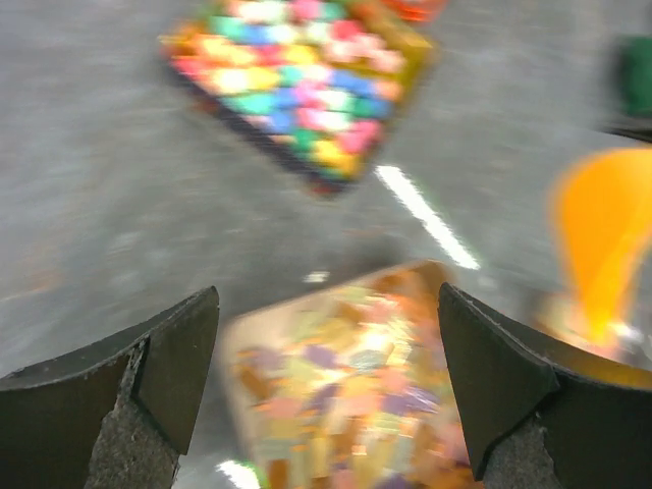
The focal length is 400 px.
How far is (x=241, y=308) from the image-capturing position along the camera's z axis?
1.032ft

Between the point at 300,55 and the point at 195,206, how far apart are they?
0.534ft

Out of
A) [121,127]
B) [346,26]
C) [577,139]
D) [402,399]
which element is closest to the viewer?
[121,127]

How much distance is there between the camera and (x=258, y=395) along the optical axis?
30.2 centimetres

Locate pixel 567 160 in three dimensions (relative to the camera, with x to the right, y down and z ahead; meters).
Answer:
(0.278, -0.101, 0.467)

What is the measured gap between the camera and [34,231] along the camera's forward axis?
0.276m

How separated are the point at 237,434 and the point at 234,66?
292mm

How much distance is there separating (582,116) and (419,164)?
25.6cm

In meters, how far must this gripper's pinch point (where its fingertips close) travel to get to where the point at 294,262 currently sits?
0.189

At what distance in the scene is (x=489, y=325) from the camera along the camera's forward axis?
0.105 m

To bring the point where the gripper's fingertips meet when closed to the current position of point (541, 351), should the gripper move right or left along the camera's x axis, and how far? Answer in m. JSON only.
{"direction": "right", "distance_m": 0.048}

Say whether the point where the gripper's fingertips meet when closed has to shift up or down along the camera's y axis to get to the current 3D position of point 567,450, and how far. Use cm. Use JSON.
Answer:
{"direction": "down", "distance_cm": 1.7}

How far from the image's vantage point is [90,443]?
7.1cm

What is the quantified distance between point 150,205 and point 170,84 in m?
0.104

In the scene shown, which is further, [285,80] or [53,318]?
[285,80]

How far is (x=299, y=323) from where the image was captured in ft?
1.062

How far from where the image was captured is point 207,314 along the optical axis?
0.451 feet

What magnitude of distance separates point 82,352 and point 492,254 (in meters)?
0.387

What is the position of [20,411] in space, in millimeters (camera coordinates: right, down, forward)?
(-44, 23, 56)

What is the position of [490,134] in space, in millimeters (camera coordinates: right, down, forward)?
(173, -121, 433)

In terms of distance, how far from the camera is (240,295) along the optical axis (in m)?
0.316

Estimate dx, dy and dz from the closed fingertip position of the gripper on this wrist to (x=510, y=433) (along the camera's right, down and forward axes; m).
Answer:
(0.043, 0.024, -0.059)

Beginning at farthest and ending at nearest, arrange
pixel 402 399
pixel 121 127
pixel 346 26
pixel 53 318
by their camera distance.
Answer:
pixel 346 26
pixel 402 399
pixel 121 127
pixel 53 318

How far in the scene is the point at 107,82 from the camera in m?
0.309

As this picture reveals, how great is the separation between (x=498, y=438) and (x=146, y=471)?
0.085 metres

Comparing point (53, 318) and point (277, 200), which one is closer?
point (53, 318)

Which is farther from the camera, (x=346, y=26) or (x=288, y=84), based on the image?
(x=346, y=26)
